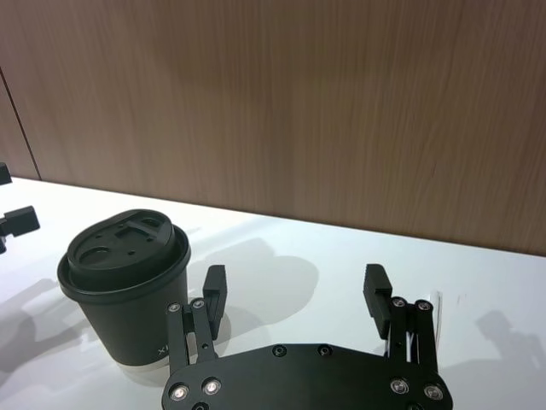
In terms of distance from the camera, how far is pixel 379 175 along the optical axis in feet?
1.329

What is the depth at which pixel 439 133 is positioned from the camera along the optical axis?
14.20 inches

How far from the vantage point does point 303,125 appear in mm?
405

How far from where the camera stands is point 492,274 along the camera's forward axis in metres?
0.365

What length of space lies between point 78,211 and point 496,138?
0.555 m

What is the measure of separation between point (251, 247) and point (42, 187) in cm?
41.6

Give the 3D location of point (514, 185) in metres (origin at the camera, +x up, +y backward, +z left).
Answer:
(0.021, -0.361, -0.261)

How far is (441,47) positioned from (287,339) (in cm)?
31.3

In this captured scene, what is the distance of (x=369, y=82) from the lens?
1.177ft

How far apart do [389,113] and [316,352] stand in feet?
1.031

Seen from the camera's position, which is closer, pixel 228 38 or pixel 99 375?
pixel 99 375

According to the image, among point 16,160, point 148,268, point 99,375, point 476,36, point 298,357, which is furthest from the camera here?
point 16,160

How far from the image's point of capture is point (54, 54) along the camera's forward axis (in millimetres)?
470

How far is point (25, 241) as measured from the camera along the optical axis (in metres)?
0.429

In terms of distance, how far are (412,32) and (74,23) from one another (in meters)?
0.420

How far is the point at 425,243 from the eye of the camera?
0.417m

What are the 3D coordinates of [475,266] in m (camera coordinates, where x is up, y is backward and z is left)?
(-0.070, -0.376, -0.228)

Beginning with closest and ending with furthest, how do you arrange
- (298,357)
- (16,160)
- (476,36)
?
(298,357), (476,36), (16,160)

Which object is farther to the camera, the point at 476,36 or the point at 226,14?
the point at 226,14

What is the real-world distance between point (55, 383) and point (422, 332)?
0.279 metres

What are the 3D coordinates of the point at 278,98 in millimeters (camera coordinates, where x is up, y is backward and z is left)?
(127, -400, -5)

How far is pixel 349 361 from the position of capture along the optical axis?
0.364 feet

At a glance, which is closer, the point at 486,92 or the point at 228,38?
the point at 486,92
